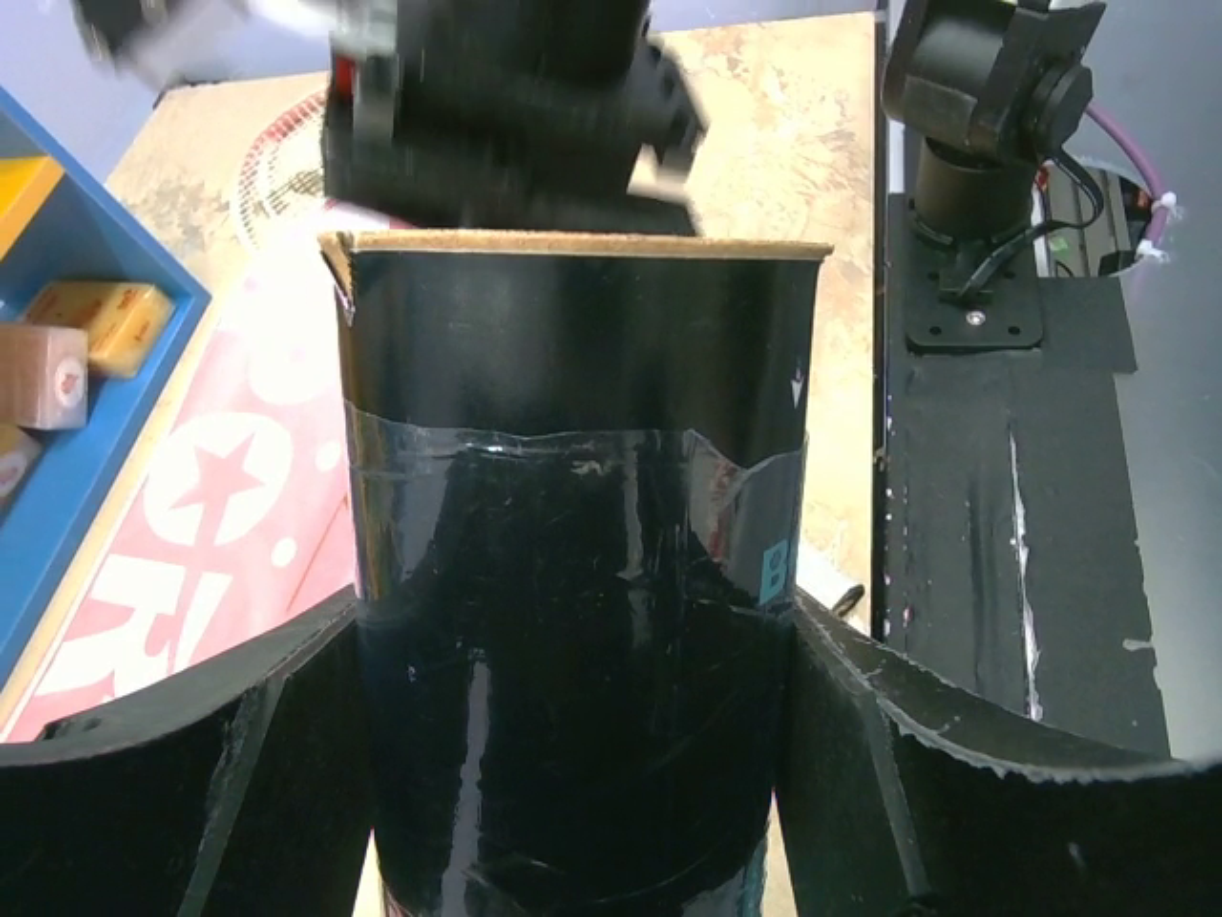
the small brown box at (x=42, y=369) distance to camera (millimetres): 493
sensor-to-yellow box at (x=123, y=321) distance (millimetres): 529
